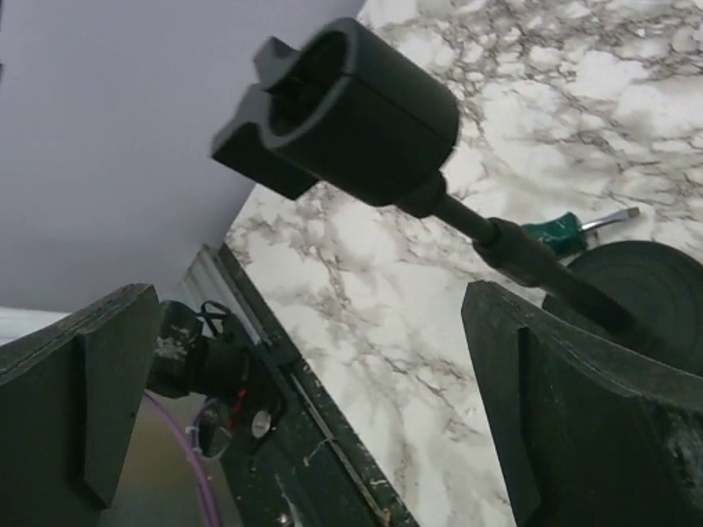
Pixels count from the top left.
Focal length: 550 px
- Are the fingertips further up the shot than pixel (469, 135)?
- No.
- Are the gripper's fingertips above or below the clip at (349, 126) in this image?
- Below.
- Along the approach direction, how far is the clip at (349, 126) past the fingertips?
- 2.6 centimeters.
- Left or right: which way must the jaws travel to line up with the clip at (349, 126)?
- Right.
